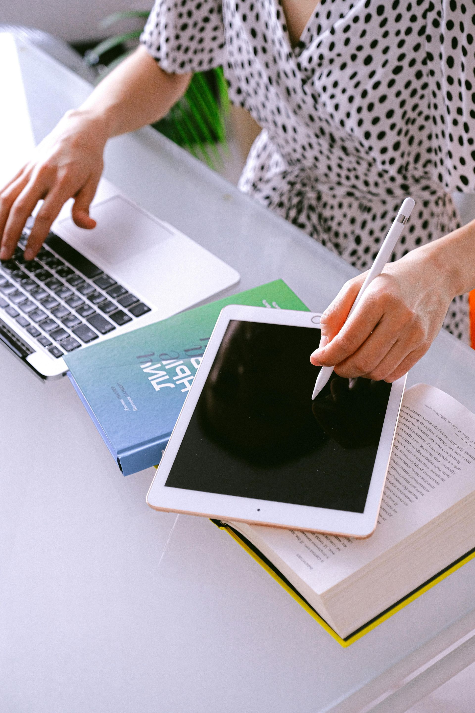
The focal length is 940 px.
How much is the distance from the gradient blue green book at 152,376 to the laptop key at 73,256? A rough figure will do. ~207 millimeters
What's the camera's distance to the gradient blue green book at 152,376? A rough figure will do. ~772 millimeters
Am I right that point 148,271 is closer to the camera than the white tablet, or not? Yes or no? no
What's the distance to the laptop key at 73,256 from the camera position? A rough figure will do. ~918 millimeters
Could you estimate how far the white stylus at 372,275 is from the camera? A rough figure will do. ~732 millimeters
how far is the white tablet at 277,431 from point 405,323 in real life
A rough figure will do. ~132 millimeters
